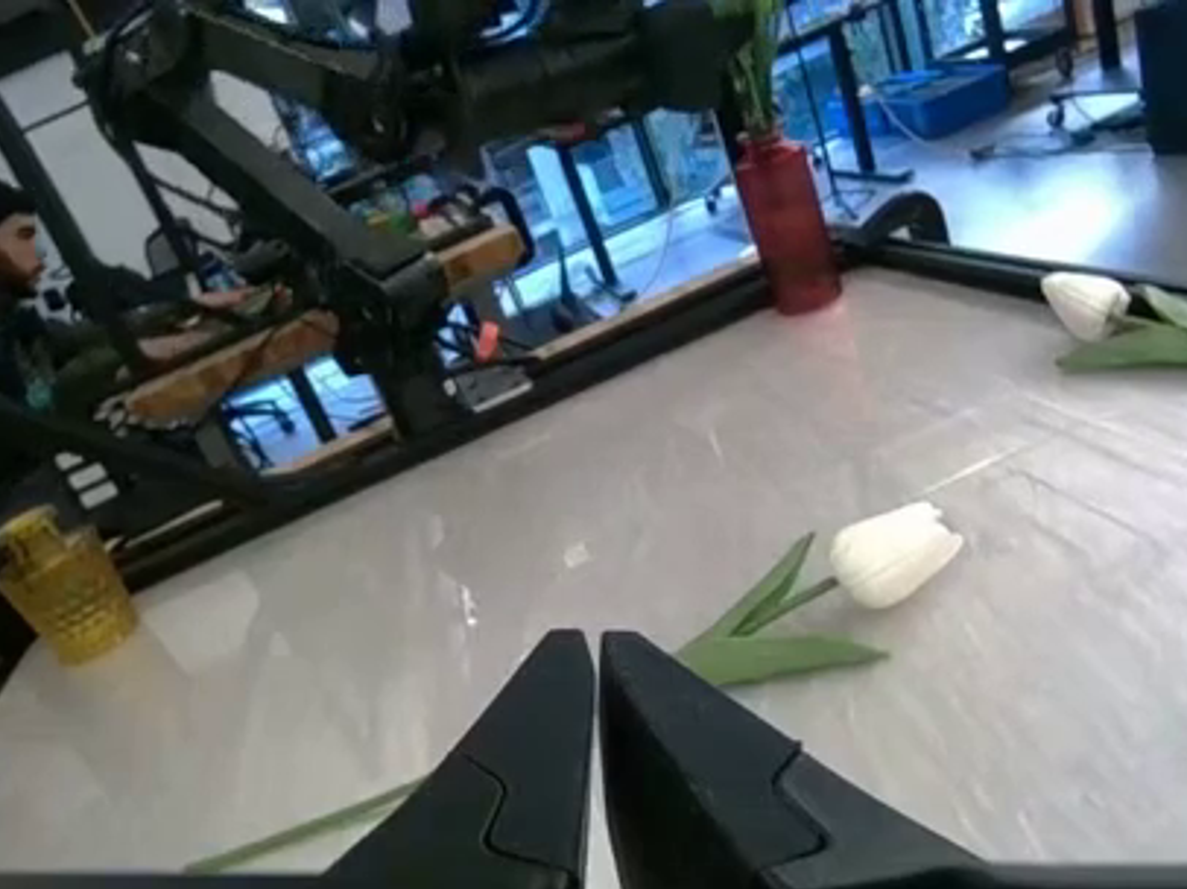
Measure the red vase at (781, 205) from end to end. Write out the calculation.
Physical span ≈ 12.3 cm
Edges: (761, 136), (812, 307)
Span in pixels = √((812 − 761)² + (307 − 136)²) = 178 px
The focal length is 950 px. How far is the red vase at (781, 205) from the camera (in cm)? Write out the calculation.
Depth = focal length × physical span / span in pixels = 950 × 12.3 / 178 = 65.6 cm
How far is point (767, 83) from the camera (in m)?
0.606
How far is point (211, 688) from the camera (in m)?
0.546
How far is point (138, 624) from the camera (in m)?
0.686
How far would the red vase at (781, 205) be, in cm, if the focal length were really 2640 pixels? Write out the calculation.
Depth = focal length × physical span / span in pixels = 2640 × 12.3 / 178 = 182.4 cm
